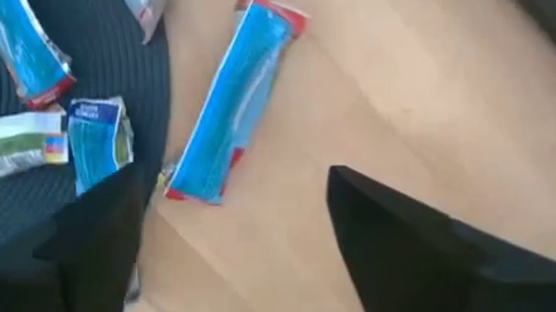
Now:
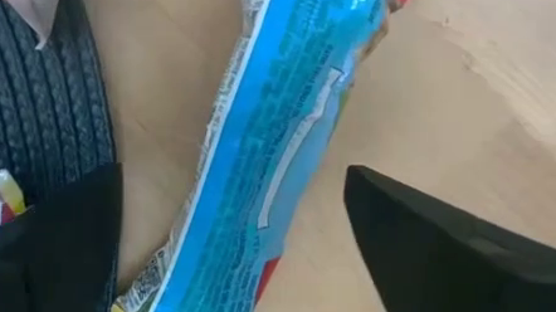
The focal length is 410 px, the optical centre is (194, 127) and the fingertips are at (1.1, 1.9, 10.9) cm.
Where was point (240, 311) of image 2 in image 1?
[221, 169]
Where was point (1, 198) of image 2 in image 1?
[120, 105]
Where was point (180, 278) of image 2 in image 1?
[194, 146]
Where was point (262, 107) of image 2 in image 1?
[234, 69]
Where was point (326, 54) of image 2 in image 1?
[263, 51]
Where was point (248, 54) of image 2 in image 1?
[230, 47]
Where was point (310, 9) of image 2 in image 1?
[256, 32]
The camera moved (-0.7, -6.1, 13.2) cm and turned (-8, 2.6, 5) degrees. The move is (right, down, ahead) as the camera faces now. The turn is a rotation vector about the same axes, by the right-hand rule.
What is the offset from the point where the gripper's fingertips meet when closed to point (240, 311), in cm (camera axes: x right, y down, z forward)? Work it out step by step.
Match in image 1: (221, 169)
Lens distortion: small
Corrected for the turn = (221, 169) rotated by (8, -2.6, -5) degrees = (203, 110)
Disparity in y = 110 - 311 = -201 px
Pixels from centre = 110 - 127 = -17 px
Depth = (focal length * move down - pixels from centre * move ahead) / disparity = (410 * (-6.1) - (-17) * 13.2) / (-201) = (-2501 - (-224.4)) / (-201) = -2276.6 / (-201) = 11.3 cm
Right of the camera = (x - centre x) * depth / focal length = (240 - 194) * 11.3 / 410 = 1.3 cm
Down from the camera = (y - centre y) * depth / focal length = (311 - 127) * 11.3 / 410 = 5.1 cm
Offset = (right, down, depth) - fingertips = (1.3, 5.1, 11.3) - (1.1, 1.9, 10.9) = (0.2, 3.2, 0.4) cm
Between the fingers? no
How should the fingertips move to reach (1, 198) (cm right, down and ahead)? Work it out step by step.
Match in image 1: (120, 105)
Lens distortion: small
Corrected for the turn = (120, 105) rotated by (8, -2.6, -5) degrees = (95, 54)
Disparity in y = 54 - 198 = -144 px
Pixels from centre = 54 - 127 = -73 px
Depth = (focal length * move down - pixels from centre * move ahead) / disparity = (410 * (-6.1) - (-73) * 13.2) / (-144) = (-2501 - (-963.6)) / (-144) = -1537.4 / (-144) = 10.7 cm
Right of the camera = (x - centre x) * depth / focal length = (1 - 194) * 10.7 / 410 = -5.0 cm
Down from the camera = (y - centre y) * depth / focal length = (198 - 127) * 10.7 / 410 = 1.9 cm
Offset = (right, down, depth) - fingertips = (-5.0, 1.9, 10.7) - (1.1, 1.9, 10.9) = (-6.1, 0.0, -0.2) cm
Between the fingers? no
